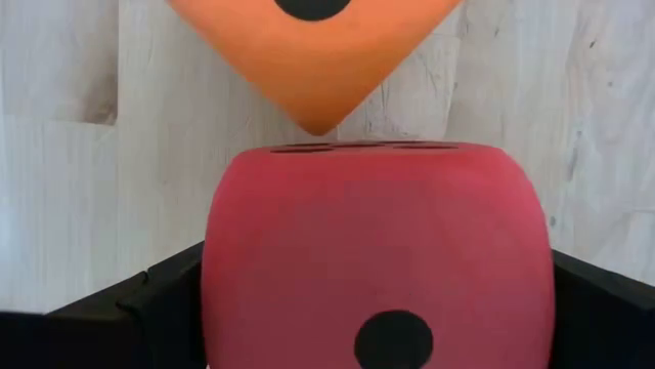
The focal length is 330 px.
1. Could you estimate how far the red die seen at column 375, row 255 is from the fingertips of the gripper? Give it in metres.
~0.044 m
